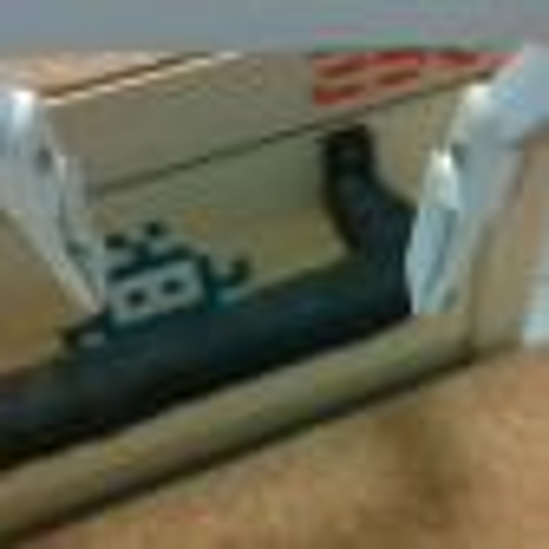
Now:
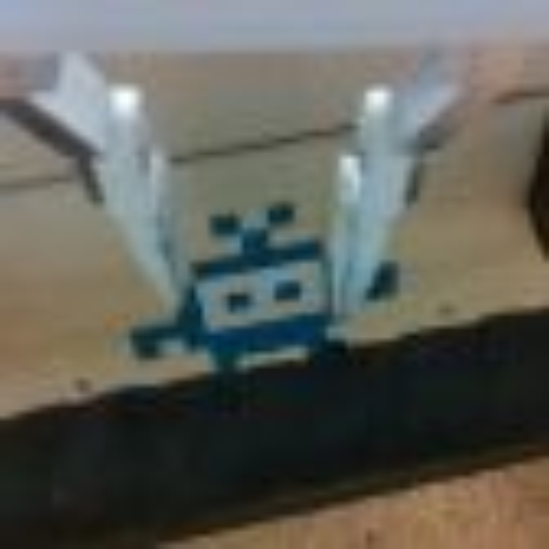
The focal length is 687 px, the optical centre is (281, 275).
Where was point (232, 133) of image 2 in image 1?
[112, 178]
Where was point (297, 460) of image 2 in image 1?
[175, 376]
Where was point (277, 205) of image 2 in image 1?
[153, 224]
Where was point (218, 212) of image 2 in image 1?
[111, 233]
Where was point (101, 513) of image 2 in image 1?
[52, 424]
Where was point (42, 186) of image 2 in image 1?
out of view
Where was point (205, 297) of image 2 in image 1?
[111, 298]
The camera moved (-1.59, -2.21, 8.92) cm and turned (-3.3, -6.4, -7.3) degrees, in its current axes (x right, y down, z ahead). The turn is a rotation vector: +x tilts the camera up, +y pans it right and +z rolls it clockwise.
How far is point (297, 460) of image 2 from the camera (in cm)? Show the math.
In image 1: (175, 376)
Lens distortion: small
With the camera's turn undone = (175, 376) rotated by (3.3, 6.4, 7.3) degrees = (244, 326)
Parallax in y = 326 - 460 = -134 px
Pixels from centre = 326 - 275 = 51 px
Depth = (focal length × move down - pixels from centre × move ahead) / parallax = (687 × (-2.21) - 51 × 8.92) / (-134) = (-1518.27 - 454.92) / (-134) = -1973.19 / (-134) = 14.7 cm
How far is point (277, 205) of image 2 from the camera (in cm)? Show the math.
In image 1: (153, 224)
Lens distortion: small
With the camera's turn undone = (153, 224) rotated by (3.3, 6.4, 7.3) degrees = (240, 174)
Parallax in x = 240 - 277 = -37 px
Pixels from centre = 240 - 281 = -41 px
Depth = (focal length × move right - pixels from centre × move ahead) / parallax = (687 × (-1.59) - (-41) × 8.92) / (-37) = (-1092.33 - (-365.72)) / (-37) = -726.61 / (-37) = 19.6 cm
